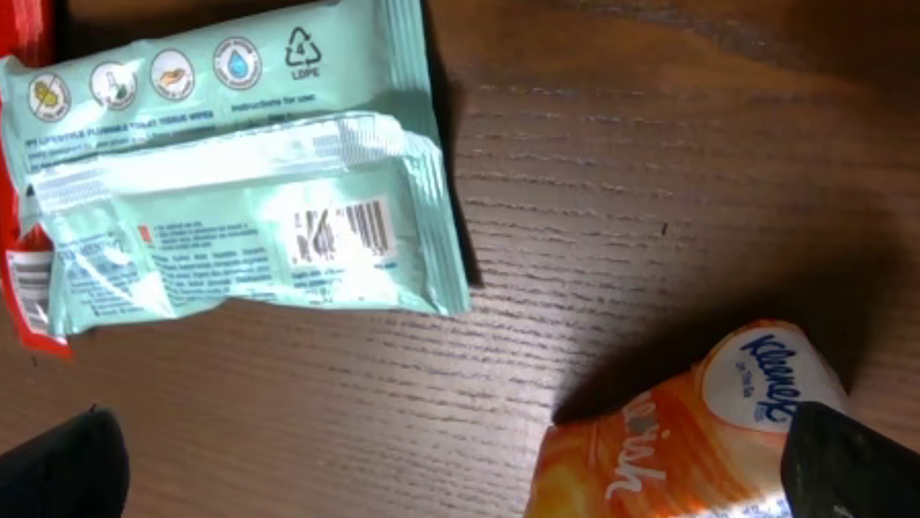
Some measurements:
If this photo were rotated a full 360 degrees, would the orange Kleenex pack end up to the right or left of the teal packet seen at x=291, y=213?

right

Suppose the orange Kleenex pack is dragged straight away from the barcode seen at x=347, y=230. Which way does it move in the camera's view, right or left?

right

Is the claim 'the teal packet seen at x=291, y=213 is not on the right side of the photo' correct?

yes

